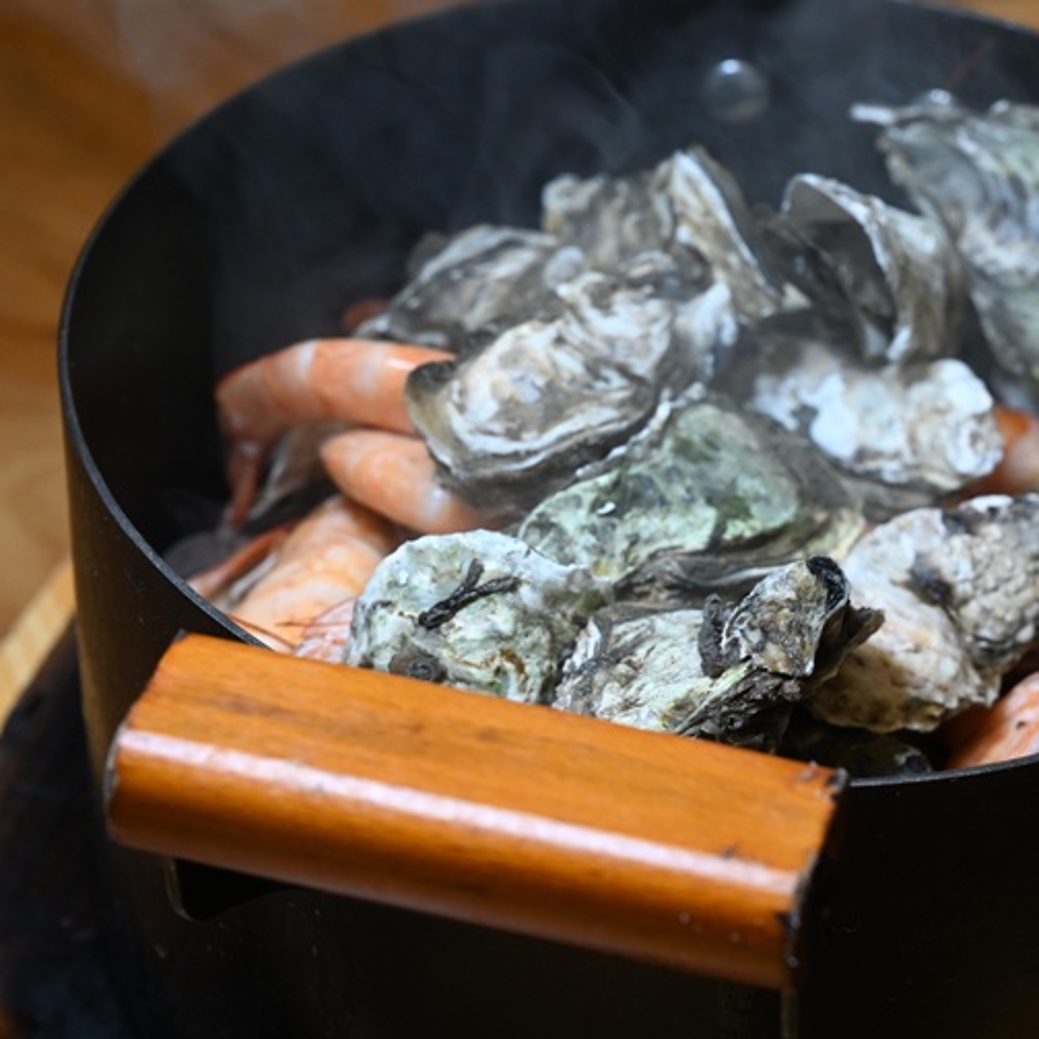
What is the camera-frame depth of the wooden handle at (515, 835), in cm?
57.5
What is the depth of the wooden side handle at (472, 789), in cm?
57.5
